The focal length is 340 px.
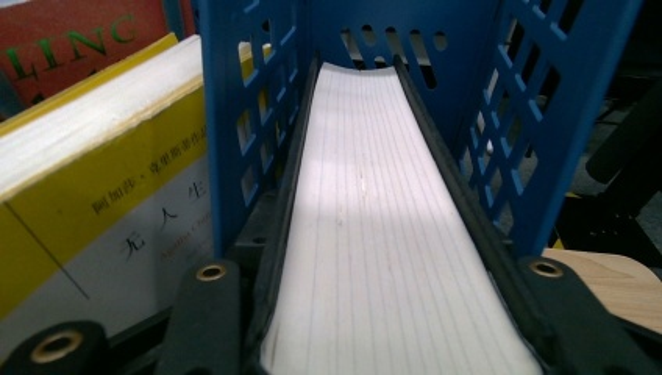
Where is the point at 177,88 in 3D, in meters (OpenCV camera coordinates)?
(-0.041, -0.027, 0.091)

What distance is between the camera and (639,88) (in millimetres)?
1253

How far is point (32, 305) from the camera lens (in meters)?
0.070

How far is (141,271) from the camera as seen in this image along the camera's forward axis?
0.095 meters

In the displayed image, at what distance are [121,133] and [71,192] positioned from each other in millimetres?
16

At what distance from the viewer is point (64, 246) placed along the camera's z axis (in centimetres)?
7.2

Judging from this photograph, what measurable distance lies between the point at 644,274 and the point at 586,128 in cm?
35.7

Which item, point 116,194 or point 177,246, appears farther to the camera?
point 177,246

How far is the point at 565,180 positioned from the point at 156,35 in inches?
5.17

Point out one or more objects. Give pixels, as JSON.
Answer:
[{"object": "thick black-covered book", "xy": [375, 235]}]

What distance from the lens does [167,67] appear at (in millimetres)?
99

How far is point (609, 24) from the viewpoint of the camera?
0.071 m

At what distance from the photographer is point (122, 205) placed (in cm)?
8.2

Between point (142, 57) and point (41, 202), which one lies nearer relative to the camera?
point (41, 202)

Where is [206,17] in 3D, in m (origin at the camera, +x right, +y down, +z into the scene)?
(-0.023, -0.032, 0.063)

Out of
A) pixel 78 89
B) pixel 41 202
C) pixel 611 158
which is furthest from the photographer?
pixel 611 158

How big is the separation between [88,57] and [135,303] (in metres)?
0.073

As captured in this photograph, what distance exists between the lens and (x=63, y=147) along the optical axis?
0.070m
